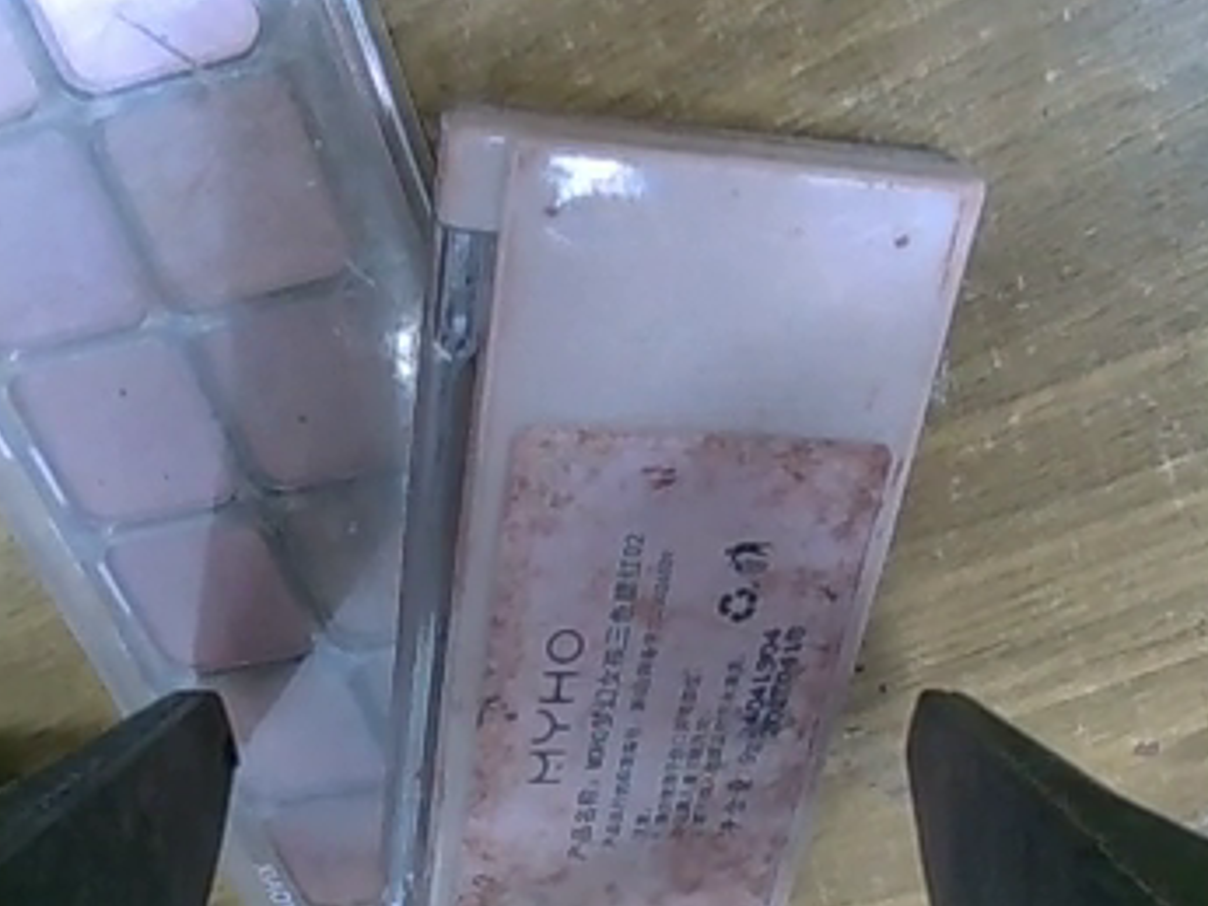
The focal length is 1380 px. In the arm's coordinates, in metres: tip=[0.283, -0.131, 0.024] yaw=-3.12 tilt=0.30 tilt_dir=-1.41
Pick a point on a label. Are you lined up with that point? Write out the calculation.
Label: at (681, 571)
Going straight down, the gripper lands at: (566, 717)
Error right in the image ≈ 0.012 m
Error up in the image ≈ 0.026 m
Image right, in the arm's axes = (cos(yaw), sin(yaw)) = (cos(-3.12), sin(-3.12)) = (-1.000, -0.022)
Image up, in the arm's axes = (-sin(yaw), cos(yaw)) = (0.022, -1.000)
Move = error right × image right + error up × image up = 0.012 × (-1.000, -0.022) + 0.026 × (0.022, -1.000) = (-0.011, -0.026) m
New position = tip + move = (0.283, -0.131) + (-0.011, -0.026) = (0.272, -0.157) m
Length of the move = √((-0.011)² + (-0.026)²) = 0.028 m
Lined up (within 0.02 m)? 0.028 ≥ 0.02, so no
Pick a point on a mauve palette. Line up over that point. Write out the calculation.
Mauve palette: at (61, 54)
Going straight down, the gripper lands at: (566, 717)
Error right in the image ≈ -0.043 m
Error up in the image ≈ 0.069 m
Image right, in the arm's axes = (cos(yaw), sin(yaw)) = (cos(-3.12), sin(-3.12)) = (-1.000, -0.022)
Image up, in the arm's axes = (-sin(yaw), cos(yaw)) = (0.022, -1.000)
Move = error right × image right + error up × image up = -0.043 × (-1.000, -0.022) + 0.069 × (0.022, -1.000) = (0.045, -0.068) m
New position = tip + move = (0.283, -0.131) + (0.045, -0.068) = (0.328, -0.199) m
Length of the move = √(0.045² + (-0.068)²) = 0.082 m
Lined up before the move (within 0.02 m)? 0.082 ≥ 0.02, so no
